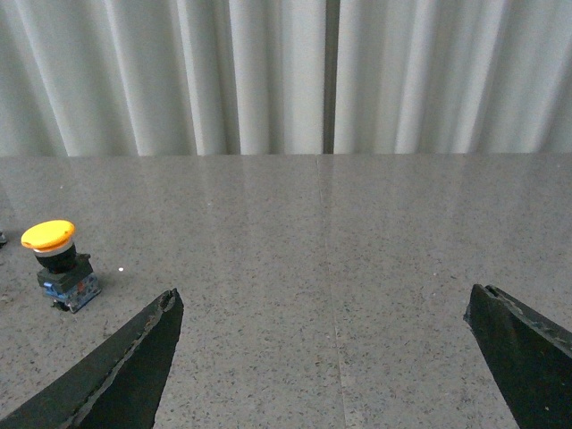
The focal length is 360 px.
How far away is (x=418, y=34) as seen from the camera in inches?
22.54

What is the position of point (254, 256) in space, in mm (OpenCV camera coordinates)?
(-35, 41, 387)

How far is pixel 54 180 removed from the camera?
1.855ft

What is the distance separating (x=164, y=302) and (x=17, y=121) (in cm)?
77.5

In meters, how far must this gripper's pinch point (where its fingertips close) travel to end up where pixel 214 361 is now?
0.201

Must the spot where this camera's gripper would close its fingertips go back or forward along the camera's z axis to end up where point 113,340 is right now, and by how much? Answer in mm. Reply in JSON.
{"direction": "back", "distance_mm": 24}

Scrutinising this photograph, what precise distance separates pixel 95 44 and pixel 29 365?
56.0 cm

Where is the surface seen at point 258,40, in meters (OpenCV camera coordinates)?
(-0.046, -0.298, 0.592)

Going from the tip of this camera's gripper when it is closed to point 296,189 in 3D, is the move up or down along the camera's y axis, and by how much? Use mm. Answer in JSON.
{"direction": "up", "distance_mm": 67}

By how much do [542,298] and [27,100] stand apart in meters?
0.853

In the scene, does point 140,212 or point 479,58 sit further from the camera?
point 479,58

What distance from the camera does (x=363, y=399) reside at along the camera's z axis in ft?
0.800

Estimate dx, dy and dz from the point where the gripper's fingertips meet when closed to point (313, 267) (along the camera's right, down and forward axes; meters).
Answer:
(0.020, 0.028, 0.268)

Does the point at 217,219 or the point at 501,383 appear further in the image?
the point at 217,219

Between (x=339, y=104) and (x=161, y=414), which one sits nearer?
(x=161, y=414)

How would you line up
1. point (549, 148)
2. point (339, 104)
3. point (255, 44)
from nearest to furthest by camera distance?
point (255, 44), point (339, 104), point (549, 148)

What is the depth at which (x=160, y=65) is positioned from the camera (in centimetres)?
63.1

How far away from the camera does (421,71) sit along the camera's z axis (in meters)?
0.600

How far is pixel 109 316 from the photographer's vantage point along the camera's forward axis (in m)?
0.313

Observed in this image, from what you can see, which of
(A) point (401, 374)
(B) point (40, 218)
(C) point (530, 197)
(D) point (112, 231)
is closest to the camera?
(A) point (401, 374)

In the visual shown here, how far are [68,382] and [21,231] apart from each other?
1.544 feet

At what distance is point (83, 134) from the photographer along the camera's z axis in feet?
2.200

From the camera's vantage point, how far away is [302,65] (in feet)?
1.986

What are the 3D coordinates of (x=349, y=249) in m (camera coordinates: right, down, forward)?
(0.070, 0.034, 0.395)

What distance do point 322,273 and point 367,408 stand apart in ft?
0.469

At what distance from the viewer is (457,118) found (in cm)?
65.7

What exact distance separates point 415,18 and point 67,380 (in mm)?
662
